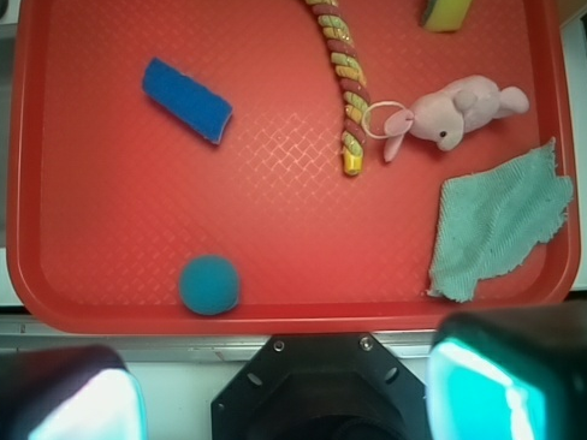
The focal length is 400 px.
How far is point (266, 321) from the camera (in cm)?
26.6
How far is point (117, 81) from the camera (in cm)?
28.6
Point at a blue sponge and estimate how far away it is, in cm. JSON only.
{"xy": [188, 100], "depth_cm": 27.1}
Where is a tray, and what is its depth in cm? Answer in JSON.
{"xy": [273, 213], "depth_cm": 28.3}
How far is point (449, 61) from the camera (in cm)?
29.2
